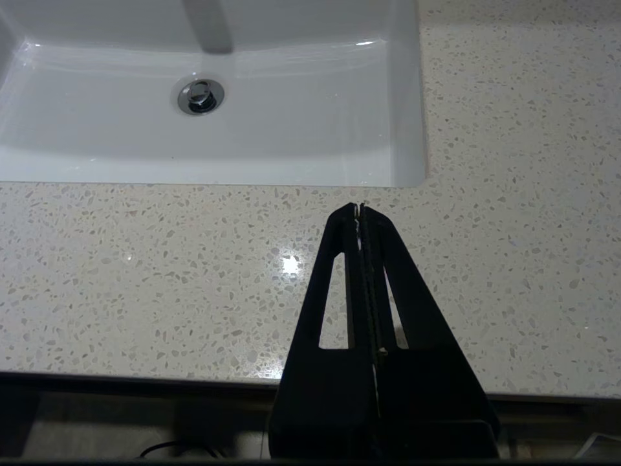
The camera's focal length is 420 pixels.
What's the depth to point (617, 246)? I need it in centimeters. Approx. 20.6cm.
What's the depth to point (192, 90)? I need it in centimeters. Approx. 48.6cm.
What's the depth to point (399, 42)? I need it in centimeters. Approx. 38.9cm.
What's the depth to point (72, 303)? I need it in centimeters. Approx. 22.3cm.
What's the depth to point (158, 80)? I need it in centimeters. Approx. 49.9cm.
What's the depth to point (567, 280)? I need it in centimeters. Approx. 19.3cm.
